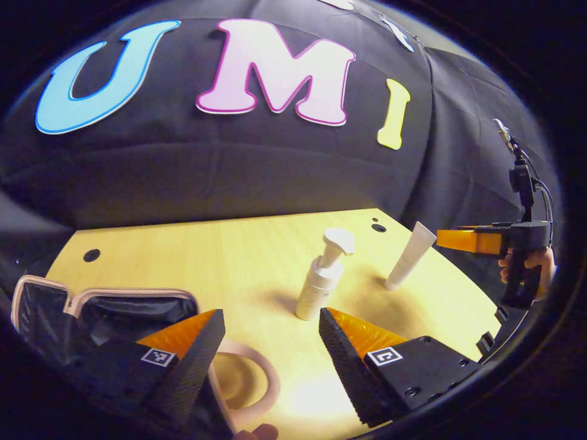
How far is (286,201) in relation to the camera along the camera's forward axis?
0.555m

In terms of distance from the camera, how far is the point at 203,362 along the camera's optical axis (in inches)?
2.73

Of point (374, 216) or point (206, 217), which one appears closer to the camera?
point (206, 217)

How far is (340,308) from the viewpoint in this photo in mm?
331

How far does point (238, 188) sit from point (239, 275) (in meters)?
0.236

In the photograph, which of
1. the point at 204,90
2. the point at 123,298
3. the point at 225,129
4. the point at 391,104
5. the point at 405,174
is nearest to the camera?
the point at 123,298

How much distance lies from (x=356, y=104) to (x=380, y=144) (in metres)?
0.177

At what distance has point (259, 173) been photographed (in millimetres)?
456

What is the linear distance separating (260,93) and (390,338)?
44.1 centimetres

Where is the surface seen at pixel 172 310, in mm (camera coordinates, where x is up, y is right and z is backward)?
(-144, -167, -212)

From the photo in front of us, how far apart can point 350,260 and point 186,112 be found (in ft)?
1.682

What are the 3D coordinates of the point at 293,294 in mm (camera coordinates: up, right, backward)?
(-160, 3, -350)

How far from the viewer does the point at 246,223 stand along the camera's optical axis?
53.3 centimetres

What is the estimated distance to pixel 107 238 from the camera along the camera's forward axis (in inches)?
14.24

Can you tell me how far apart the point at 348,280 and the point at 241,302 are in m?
0.228

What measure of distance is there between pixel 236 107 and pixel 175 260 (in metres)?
0.386

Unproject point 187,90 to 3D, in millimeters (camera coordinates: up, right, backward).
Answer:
(276, -186, -247)

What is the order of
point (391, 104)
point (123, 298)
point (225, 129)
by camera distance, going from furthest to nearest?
point (391, 104) → point (225, 129) → point (123, 298)

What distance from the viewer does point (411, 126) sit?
1.754 feet

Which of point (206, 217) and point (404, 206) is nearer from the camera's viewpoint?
point (206, 217)

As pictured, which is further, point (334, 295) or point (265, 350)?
point (334, 295)

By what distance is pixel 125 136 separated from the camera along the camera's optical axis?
0.244 m

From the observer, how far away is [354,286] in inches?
15.16
